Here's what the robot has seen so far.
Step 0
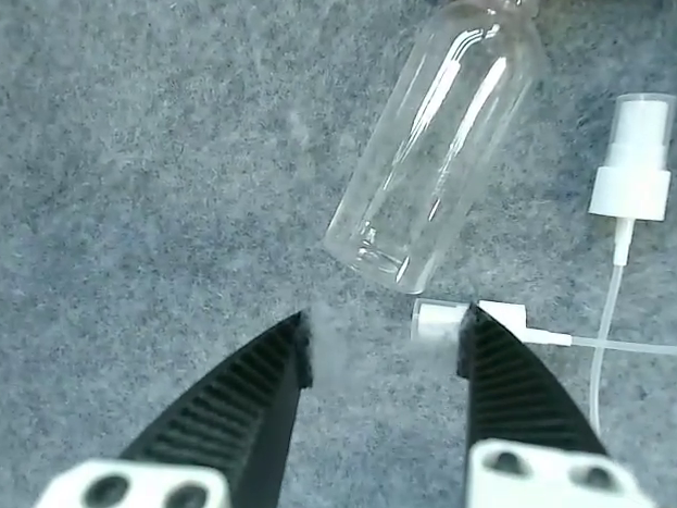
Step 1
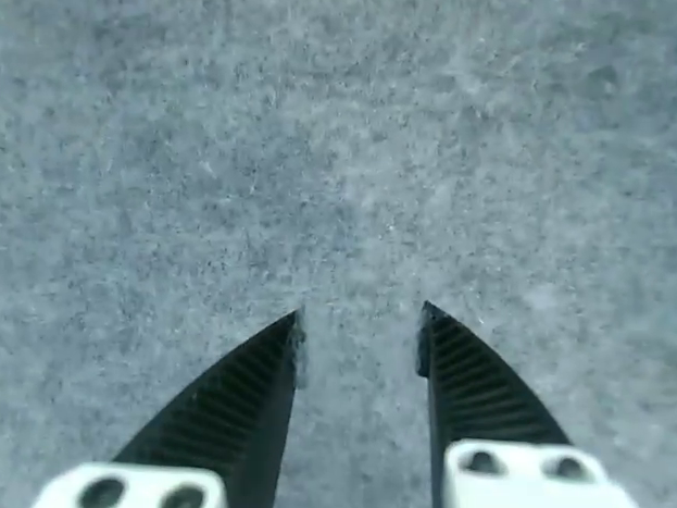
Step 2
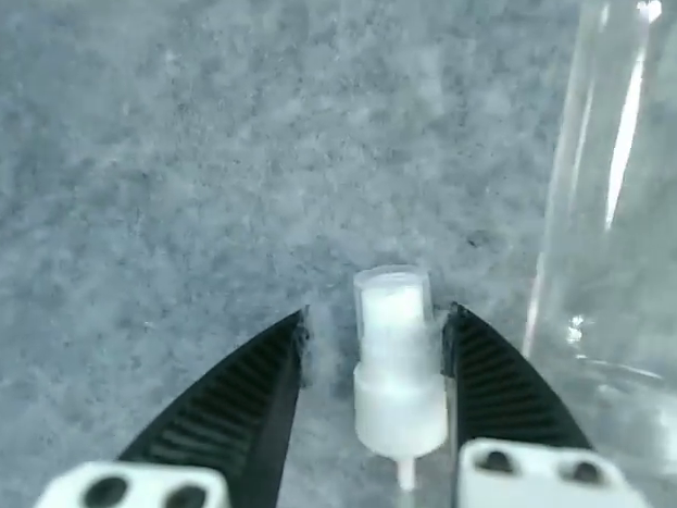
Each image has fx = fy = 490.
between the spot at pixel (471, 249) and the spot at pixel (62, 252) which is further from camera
the spot at pixel (62, 252)
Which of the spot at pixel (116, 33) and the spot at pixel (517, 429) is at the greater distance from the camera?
the spot at pixel (116, 33)
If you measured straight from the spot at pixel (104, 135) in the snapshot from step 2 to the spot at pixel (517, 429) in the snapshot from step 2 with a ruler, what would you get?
118 mm
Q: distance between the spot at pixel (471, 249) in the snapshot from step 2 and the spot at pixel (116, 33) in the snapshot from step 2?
100 mm
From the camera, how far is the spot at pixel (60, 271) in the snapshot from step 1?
183 mm
